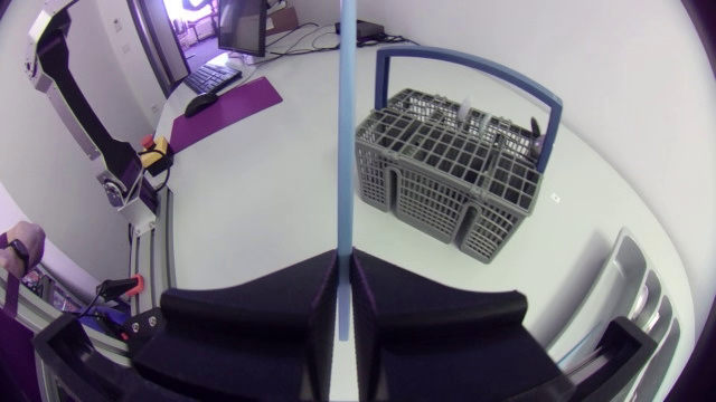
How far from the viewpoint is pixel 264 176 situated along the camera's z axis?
0.45 metres

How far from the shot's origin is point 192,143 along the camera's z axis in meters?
0.57

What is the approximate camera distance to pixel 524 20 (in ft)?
1.36

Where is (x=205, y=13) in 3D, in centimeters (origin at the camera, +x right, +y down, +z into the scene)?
(-256.3, -314.6, 324.2)

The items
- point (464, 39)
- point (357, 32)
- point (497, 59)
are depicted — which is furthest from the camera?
point (357, 32)

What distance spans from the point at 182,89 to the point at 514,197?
48.14 inches

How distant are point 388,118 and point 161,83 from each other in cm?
273.1

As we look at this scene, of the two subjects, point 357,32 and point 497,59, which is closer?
point 497,59

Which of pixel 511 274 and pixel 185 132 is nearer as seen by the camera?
pixel 511 274

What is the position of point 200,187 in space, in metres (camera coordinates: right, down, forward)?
(-0.296, -0.002, 0.454)

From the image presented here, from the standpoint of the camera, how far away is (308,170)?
44.1 centimetres

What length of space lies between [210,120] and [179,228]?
0.37 metres

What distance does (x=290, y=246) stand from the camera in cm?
34.5

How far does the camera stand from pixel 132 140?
1.84 m

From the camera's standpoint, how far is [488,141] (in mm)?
261

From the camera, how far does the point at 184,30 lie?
3060mm

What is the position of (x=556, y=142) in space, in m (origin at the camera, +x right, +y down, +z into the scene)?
(0.462, -0.102, 0.417)

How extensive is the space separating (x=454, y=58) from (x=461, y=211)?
6.26 inches

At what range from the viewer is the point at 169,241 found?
1.165ft

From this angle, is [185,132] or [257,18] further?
[257,18]

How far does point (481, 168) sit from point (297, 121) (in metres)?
0.42

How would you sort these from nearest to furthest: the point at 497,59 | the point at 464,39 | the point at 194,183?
the point at 194,183, the point at 497,59, the point at 464,39

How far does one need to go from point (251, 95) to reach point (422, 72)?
50.7 centimetres
